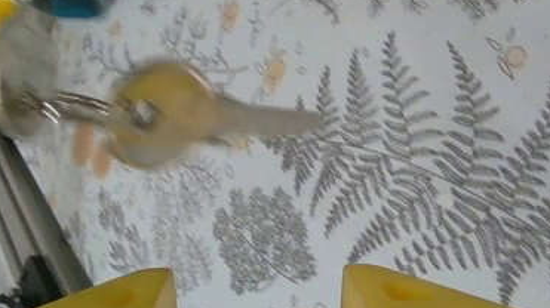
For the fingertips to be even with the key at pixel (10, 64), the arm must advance 0.8 centimetres.
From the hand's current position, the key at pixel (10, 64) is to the left.
